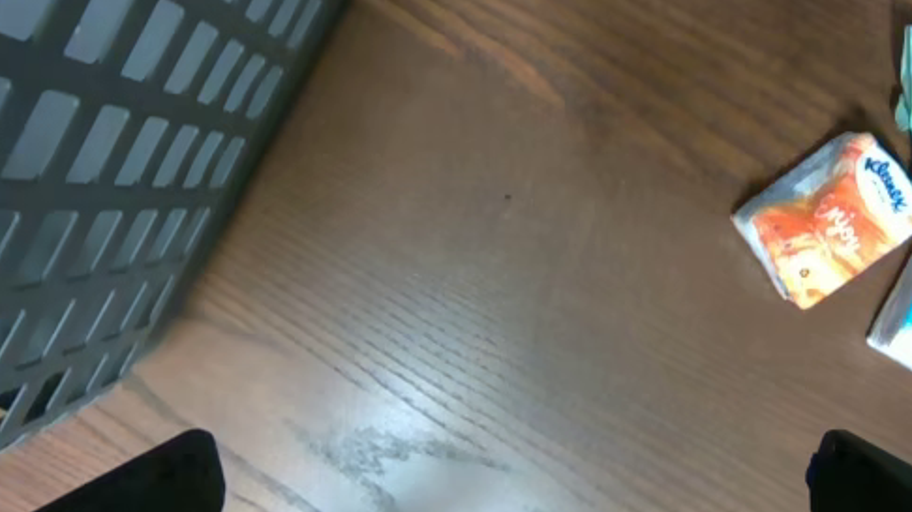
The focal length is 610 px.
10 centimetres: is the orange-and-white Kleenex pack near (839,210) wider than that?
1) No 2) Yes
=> 1
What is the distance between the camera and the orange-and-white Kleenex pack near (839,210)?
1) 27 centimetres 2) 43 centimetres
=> 1
